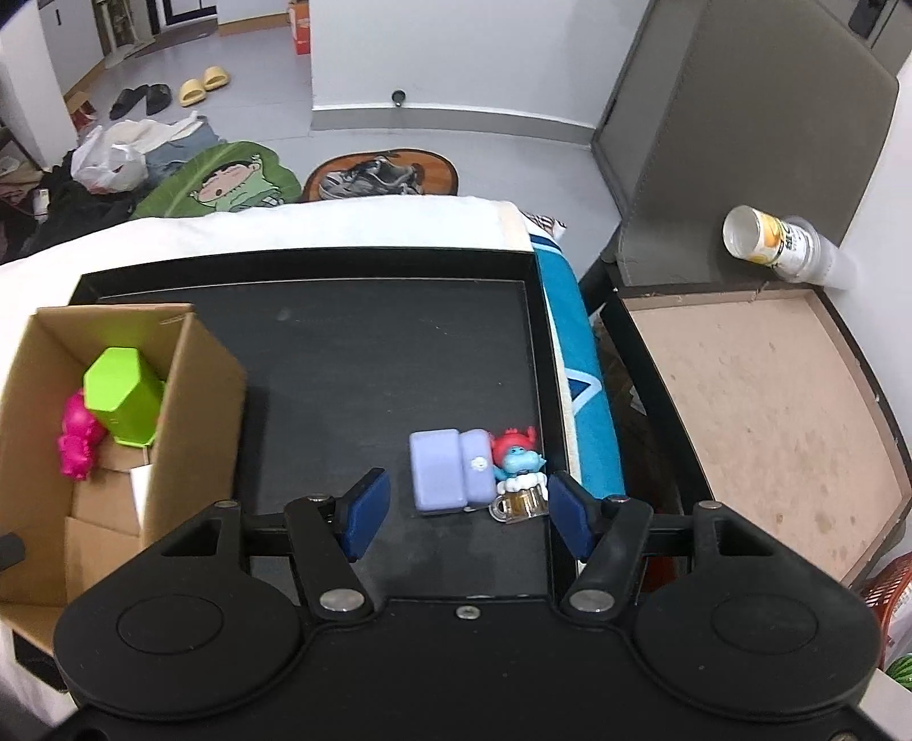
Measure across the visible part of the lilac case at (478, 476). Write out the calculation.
Real span: about 4.3 cm
Opposite edges: (473, 429), (482, 506)
Span in the image = sqrt((482 - 473)^2 + (506 - 429)^2) = 78 px
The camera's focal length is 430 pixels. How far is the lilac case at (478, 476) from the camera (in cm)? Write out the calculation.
Distance from the camera = focal length * real span / span in the image = 430 * 4.3 / 78 = 23.7 cm
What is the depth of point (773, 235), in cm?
36.9
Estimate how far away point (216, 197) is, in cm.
95.0
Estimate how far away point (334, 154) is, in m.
1.091
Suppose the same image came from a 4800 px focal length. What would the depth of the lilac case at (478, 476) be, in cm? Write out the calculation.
Distance from the camera = focal length * real span / span in the image = 4800 * 4.3 / 78 = 264.6 cm
